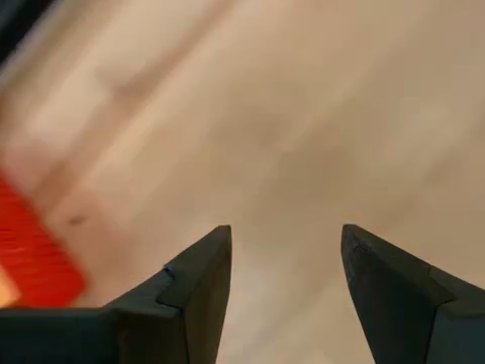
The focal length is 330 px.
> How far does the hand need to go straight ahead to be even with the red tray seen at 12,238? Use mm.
around 71mm
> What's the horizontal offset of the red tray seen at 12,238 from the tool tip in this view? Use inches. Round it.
6in left
